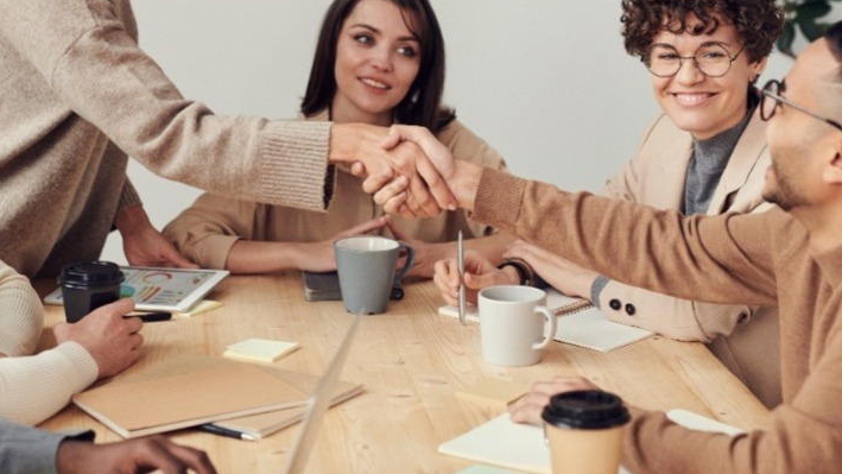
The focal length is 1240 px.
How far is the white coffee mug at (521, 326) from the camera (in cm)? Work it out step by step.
Opposite edges: (517, 284), (517, 367)
True span: about 10.8 cm
Span in pixels = 367 - 284 = 83 px
Depth = focal length * true span / span in pixels = 1240 * 10.8 / 83 = 161.3 cm
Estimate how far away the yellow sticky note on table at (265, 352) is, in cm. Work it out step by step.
Opposite edges: (226, 347), (292, 353)
True span: about 8.9 cm
Span in pixels = sqrt((292 - 226)^2 + (353 - 347)^2) = 66 px
Depth = focal length * true span / span in pixels = 1240 * 8.9 / 66 = 167.2 cm
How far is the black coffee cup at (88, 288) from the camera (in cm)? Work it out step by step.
Opposite edges: (60, 281), (123, 281)
True span: about 9.1 cm
Span in pixels = 123 - 60 = 63 px
Depth = focal length * true span / span in pixels = 1240 * 9.1 / 63 = 179.1 cm
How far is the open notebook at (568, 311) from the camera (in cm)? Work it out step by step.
Opposite edges: (444, 305), (626, 346)
True span: about 27.4 cm
Span in pixels = sqrt((626 - 444)^2 + (346 - 305)^2) = 187 px
Depth = focal length * true span / span in pixels = 1240 * 27.4 / 187 = 181.7 cm
